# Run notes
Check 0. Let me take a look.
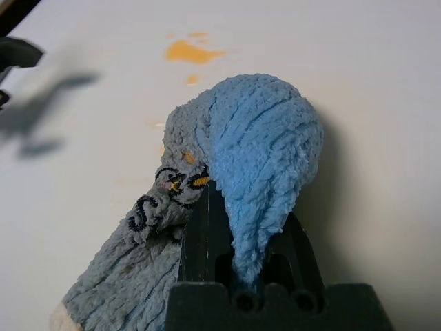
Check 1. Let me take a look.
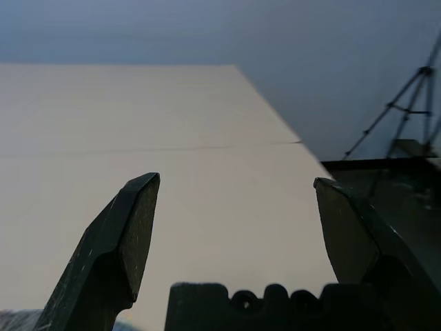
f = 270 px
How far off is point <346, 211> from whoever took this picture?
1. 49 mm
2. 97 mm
2. 97 mm
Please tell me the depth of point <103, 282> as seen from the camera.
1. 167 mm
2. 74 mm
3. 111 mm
2. 74 mm
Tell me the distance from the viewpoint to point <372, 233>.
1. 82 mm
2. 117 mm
1. 82 mm
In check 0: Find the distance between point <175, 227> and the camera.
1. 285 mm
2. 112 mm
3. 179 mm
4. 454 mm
2. 112 mm
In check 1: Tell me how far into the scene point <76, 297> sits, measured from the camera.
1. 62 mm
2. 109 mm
1. 62 mm
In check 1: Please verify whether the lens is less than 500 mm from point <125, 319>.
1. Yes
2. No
1. Yes
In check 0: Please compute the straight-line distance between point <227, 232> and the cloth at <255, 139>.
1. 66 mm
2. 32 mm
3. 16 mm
2. 32 mm
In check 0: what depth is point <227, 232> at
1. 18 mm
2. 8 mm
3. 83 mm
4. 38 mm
3. 83 mm
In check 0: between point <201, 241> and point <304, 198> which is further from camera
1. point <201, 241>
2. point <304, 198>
2. point <304, 198>
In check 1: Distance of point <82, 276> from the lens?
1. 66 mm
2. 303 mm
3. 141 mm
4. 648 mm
1. 66 mm
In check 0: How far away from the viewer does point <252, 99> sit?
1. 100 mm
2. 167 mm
1. 100 mm
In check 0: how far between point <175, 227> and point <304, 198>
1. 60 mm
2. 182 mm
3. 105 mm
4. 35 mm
1. 60 mm
